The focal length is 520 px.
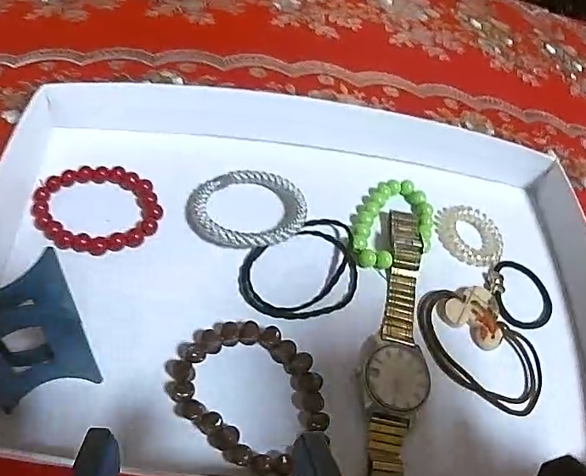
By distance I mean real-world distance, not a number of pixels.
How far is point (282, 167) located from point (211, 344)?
12.5 centimetres

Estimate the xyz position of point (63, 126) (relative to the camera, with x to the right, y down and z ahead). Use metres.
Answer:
(-0.137, -0.073, 0.295)

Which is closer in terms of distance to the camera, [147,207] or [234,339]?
[234,339]

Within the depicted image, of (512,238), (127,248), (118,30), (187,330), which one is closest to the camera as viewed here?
(187,330)

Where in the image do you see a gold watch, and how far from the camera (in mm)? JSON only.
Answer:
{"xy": [394, 362], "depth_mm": 238}

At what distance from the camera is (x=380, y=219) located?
298 mm

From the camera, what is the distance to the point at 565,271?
30.9 cm

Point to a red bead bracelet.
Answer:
(97, 210)

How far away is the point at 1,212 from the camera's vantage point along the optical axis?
0.231 metres

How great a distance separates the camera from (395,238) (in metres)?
0.282

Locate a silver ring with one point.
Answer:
[245, 207]

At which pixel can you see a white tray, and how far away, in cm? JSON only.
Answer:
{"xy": [295, 112], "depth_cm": 30.6}

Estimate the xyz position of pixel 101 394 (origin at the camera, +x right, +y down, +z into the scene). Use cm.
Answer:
(-8.1, 6.6, 20.5)

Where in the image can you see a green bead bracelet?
[390,222]

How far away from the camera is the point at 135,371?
0.705ft

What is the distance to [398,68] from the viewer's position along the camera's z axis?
0.411m

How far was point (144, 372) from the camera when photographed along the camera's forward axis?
21.5cm

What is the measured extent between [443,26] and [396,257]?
0.324 m

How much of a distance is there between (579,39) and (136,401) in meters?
0.686

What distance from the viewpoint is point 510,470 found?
0.737ft

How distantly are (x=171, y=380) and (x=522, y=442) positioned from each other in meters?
0.178

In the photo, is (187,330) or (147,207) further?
(147,207)

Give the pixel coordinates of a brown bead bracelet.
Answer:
(248, 396)
